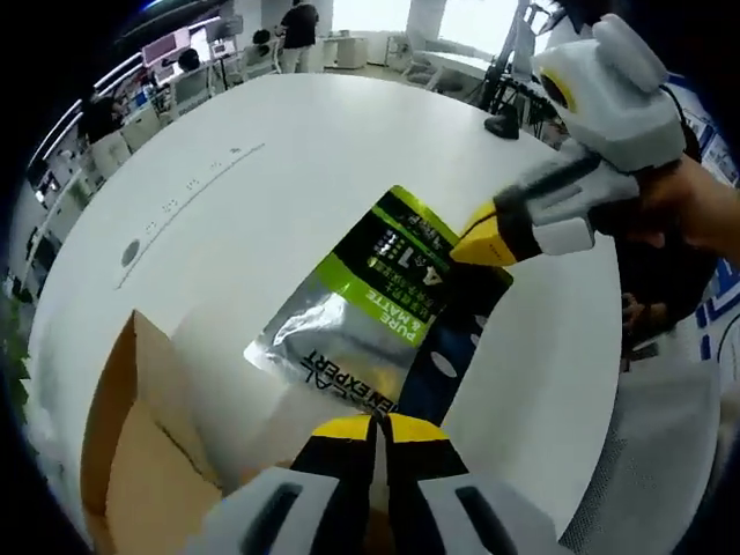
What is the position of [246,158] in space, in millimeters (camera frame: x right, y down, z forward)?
(-187, -196, 257)

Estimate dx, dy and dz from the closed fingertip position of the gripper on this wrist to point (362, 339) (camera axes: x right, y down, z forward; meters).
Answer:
(-0.009, -0.026, 0.025)

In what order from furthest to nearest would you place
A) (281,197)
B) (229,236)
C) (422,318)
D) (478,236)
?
1. (281,197)
2. (229,236)
3. (422,318)
4. (478,236)

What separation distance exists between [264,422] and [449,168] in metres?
0.332

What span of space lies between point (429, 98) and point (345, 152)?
1.114 feet

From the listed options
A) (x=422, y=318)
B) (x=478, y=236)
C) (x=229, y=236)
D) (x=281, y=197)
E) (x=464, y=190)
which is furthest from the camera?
(x=464, y=190)

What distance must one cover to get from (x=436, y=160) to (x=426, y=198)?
8.8 centimetres

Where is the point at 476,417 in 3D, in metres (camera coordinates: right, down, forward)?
(0.069, 0.086, 0.154)

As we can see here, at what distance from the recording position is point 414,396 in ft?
0.499

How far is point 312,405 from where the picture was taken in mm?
149

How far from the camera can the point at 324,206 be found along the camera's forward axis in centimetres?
22.3

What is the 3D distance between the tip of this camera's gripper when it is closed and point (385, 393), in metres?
0.027

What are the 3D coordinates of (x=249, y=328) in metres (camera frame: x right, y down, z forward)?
(-0.102, 0.022, 0.167)

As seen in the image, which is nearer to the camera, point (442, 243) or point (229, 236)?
point (442, 243)

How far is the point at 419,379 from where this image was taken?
15.5 cm

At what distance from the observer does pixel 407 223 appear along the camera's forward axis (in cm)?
16.5

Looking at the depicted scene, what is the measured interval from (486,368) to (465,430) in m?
0.050

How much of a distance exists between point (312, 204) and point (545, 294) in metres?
0.250

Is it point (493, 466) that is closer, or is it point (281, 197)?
point (493, 466)

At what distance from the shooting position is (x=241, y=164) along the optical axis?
0.826 feet

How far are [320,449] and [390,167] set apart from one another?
283 millimetres

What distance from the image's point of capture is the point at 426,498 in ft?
0.147

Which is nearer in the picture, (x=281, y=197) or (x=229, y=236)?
(x=229, y=236)

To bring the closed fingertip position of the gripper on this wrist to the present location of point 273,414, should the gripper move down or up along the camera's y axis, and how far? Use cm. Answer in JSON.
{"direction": "down", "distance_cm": 2.8}

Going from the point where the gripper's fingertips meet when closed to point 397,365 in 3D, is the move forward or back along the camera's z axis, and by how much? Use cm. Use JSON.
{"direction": "forward", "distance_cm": 2.8}

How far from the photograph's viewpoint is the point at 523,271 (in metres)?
0.213

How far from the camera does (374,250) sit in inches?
6.19
